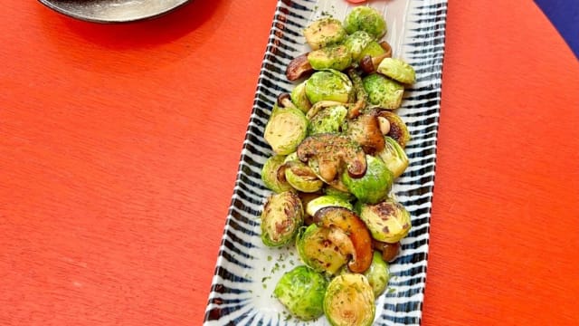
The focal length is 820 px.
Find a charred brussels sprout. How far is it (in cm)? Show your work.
Pixel: (302, 292)
Edges: (288, 272), (318, 316)
Span in the image = √((318 − 288)² + (316 − 272)²) = 53 px
True span ≈ 3.4 cm
Depth = focal length × true span ÷ span in the image = 820 × 3.4 ÷ 53 = 52.6 cm
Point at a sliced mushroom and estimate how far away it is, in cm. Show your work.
Pixel: (333, 155)
Edges: (298, 146), (365, 164)
Span in the image = √((365 − 298)² + (164 − 146)²) = 69 px
True span ≈ 4.7 cm
Depth = focal length × true span ÷ span in the image = 820 × 4.7 ÷ 69 = 55.9 cm
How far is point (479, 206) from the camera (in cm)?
57.9
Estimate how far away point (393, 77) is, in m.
0.606
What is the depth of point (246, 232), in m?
0.551
